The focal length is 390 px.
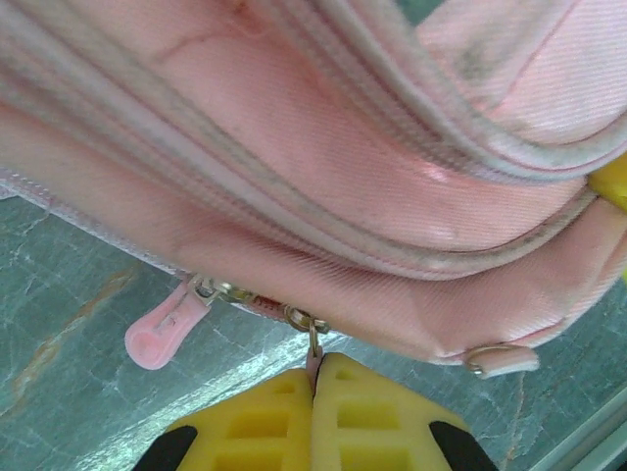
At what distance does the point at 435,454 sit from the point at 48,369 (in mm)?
134

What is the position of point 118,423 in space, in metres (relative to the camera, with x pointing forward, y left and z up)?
(0.141, 0.070, -0.069)

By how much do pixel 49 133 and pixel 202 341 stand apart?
0.338 ft

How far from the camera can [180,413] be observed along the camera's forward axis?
14.8cm

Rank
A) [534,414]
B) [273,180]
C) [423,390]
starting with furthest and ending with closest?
[534,414] → [423,390] → [273,180]

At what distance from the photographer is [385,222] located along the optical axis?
0.075m

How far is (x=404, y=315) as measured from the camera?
85 mm

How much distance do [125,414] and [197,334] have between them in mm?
38

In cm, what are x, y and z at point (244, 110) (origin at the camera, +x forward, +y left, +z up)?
(6.5, 1.1, 2.1)

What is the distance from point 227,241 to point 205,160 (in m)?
0.018

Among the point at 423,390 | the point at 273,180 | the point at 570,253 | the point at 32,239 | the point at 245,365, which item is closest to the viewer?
the point at 273,180

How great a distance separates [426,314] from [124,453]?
126 millimetres

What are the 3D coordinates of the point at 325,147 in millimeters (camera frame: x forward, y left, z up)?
(70, -3, 16)

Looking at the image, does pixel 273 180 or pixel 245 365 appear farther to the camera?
pixel 245 365

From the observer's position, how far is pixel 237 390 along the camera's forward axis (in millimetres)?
154

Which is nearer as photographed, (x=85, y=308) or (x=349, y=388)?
(x=349, y=388)

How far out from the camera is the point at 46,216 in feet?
0.425

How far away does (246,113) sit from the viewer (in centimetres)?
6.5

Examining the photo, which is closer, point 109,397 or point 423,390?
point 109,397

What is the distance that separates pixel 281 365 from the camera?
0.160 m

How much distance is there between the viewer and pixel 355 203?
0.238 ft

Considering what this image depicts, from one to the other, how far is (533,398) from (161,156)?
0.231 meters

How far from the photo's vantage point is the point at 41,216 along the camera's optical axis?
12.9 cm
